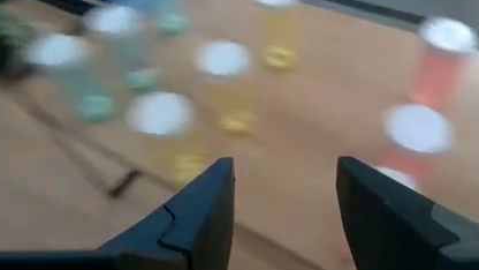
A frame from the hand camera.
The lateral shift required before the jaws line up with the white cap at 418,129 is sixty-two millimetres to the right.
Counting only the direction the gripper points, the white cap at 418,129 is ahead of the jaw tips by fifty-seven millimetres.
